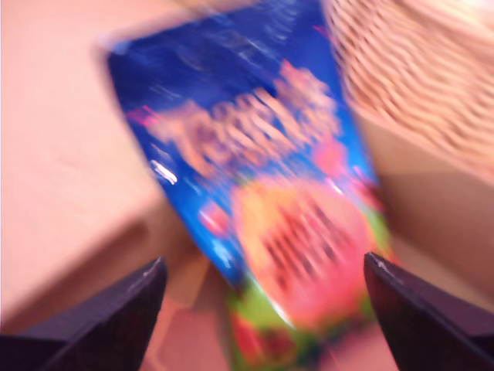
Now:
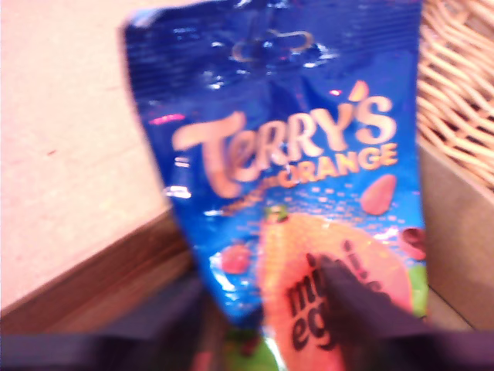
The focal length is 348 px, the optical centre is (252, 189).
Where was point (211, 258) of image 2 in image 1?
moved
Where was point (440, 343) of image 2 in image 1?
on the gripper
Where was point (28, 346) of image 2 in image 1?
on the gripper
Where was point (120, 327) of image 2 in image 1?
on the gripper
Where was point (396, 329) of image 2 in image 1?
on the gripper
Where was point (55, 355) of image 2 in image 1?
on the gripper
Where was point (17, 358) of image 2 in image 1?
on the gripper
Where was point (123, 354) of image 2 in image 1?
on the gripper
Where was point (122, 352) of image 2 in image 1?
on the gripper
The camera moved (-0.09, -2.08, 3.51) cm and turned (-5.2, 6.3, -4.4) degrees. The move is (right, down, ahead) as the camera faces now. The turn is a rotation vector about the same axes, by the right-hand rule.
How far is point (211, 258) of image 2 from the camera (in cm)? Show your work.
Match in image 1: it moved, so can't triangulate
Estimated depth ≈ 11.3 cm
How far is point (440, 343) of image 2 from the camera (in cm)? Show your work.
Match in image 1: it moves with the camera, so can't triangulate
Estimated depth ≈ 5.9 cm
